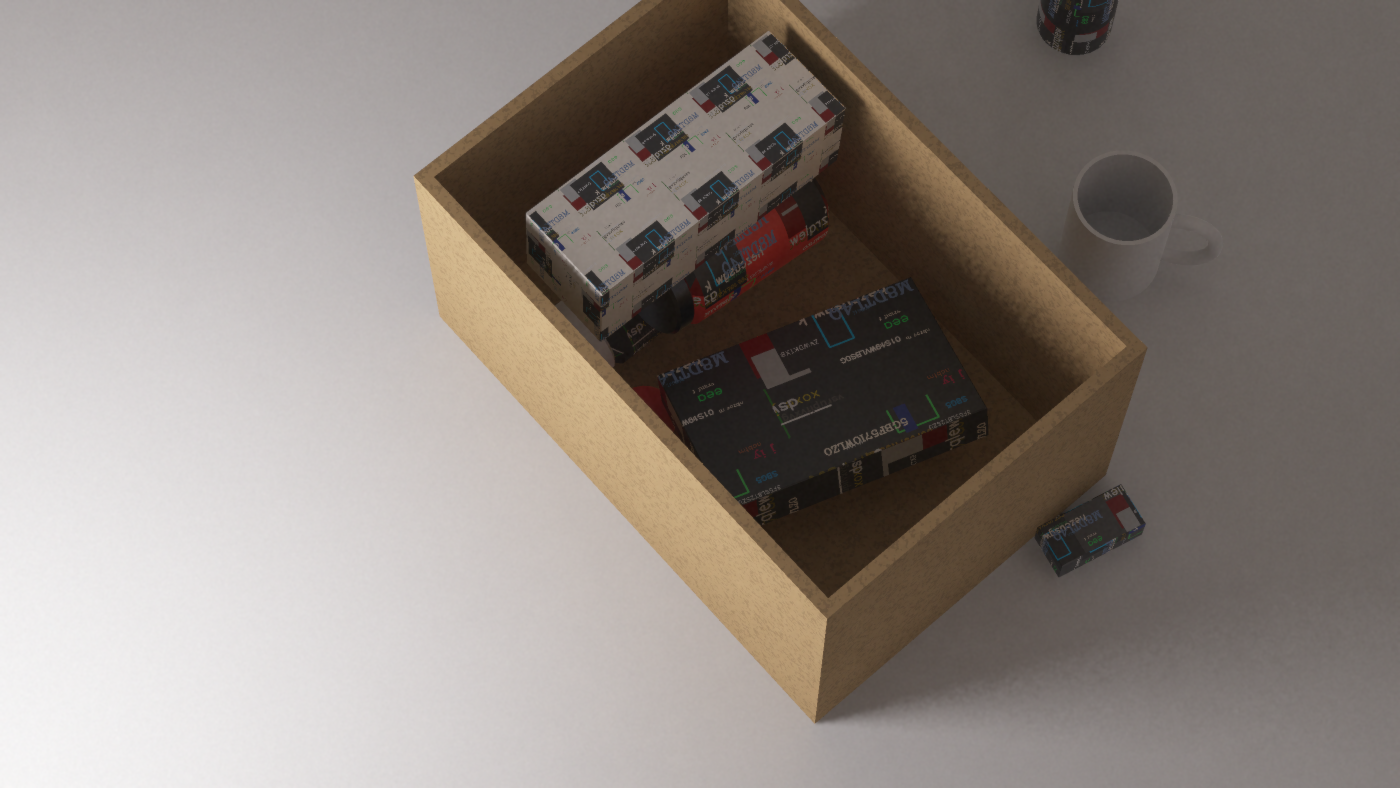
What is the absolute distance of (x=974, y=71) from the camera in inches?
90.41

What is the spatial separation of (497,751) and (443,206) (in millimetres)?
360

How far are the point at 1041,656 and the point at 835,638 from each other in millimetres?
218

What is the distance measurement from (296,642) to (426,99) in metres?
0.402

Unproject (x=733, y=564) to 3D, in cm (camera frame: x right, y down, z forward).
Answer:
(2.1, 10.4, 201.5)

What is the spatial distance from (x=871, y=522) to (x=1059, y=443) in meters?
0.201

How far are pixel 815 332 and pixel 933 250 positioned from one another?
3.68 inches

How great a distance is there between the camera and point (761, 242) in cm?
211.6

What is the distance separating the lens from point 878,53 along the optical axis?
7.551ft

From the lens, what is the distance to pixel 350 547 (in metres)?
2.166

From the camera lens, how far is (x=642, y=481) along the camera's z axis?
2.065 m

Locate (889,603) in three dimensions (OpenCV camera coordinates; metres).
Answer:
(0.116, 0.128, 2.007)

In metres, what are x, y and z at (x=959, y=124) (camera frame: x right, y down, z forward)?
(0.180, -0.187, 2.281)

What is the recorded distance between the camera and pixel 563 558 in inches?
85.16

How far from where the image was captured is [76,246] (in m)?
2.247

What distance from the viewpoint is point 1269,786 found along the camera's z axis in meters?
2.106

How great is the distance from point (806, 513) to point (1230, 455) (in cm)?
28.6

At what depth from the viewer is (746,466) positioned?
208.5 cm
